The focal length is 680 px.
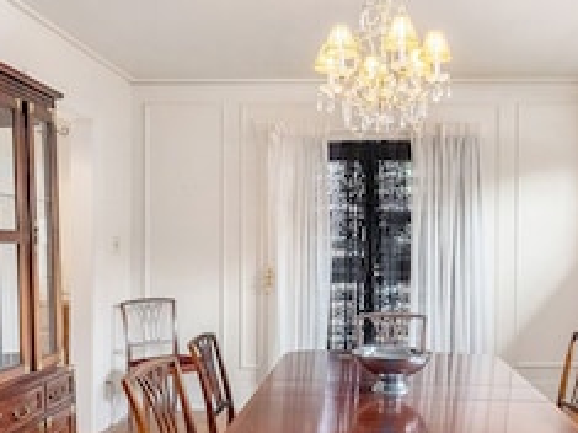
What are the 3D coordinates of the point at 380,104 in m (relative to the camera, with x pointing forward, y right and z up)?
(3.12, 0.44, 0.50)

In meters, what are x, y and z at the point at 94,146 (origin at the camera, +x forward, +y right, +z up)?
(5.20, -1.31, 0.47)

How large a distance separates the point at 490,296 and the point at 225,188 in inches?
91.1

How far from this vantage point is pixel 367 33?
2.99 m

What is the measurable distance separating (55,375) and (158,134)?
2831 mm

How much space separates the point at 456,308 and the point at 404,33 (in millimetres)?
2960

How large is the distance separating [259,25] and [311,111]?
1354 mm

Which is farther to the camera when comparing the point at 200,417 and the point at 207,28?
the point at 200,417

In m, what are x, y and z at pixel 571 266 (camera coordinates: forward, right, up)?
(5.14, 2.28, -0.40)

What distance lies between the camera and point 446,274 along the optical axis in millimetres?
5235

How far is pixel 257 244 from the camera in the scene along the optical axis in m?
5.68

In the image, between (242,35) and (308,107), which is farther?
(308,107)

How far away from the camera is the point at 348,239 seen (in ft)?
17.9

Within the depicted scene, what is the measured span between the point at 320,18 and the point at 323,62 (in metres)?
1.14

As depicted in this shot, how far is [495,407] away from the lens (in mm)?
2367

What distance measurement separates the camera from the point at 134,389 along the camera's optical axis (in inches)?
92.4

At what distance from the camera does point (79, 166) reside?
512cm

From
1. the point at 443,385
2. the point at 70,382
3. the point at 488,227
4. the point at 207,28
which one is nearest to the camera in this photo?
the point at 443,385

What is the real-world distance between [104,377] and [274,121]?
2.32 m

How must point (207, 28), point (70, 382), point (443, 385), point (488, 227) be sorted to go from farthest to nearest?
point (488, 227) → point (207, 28) → point (70, 382) → point (443, 385)

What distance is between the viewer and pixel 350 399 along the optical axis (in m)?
2.56

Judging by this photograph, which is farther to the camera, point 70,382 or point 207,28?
point 207,28

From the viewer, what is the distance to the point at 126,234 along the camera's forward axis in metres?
5.64
